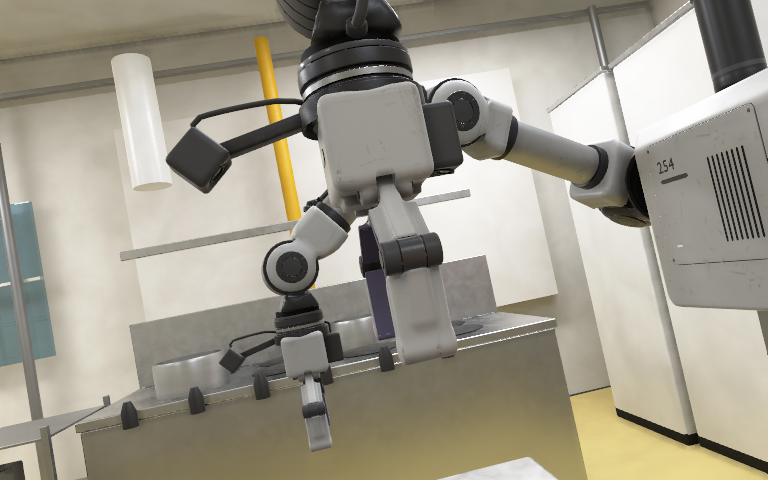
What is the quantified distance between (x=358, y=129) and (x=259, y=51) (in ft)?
12.98

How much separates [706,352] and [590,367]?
5.802ft

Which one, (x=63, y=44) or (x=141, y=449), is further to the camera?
(x=63, y=44)

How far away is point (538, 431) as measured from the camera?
7.936 feet

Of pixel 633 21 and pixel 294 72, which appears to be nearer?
pixel 294 72

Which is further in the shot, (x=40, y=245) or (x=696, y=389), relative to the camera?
(x=40, y=245)

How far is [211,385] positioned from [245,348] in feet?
2.15

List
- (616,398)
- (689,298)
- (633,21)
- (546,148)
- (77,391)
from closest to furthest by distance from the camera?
(689,298), (546,148), (616,398), (77,391), (633,21)

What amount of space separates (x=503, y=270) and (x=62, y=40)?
362.7cm

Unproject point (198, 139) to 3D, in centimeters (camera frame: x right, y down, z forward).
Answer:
(-9.4, -5.1, 28.6)

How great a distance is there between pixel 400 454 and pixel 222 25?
3437 millimetres

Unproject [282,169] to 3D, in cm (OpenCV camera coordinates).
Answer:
(-69.8, -48.5, 387.0)

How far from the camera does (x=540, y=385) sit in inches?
95.98

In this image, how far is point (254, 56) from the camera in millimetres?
4349

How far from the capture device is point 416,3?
4.54m

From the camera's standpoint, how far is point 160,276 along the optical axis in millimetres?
3979

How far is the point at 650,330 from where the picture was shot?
309.2cm

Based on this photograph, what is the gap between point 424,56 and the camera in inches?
177.43

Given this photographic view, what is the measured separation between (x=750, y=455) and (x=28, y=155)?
4.80m

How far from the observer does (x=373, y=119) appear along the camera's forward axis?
0.28 meters

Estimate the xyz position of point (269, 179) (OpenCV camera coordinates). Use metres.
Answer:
(-0.840, -0.444, 4.128)

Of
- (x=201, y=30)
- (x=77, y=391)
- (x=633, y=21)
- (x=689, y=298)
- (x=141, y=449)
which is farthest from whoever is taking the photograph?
(x=633, y=21)

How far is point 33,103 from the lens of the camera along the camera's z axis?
4.13m
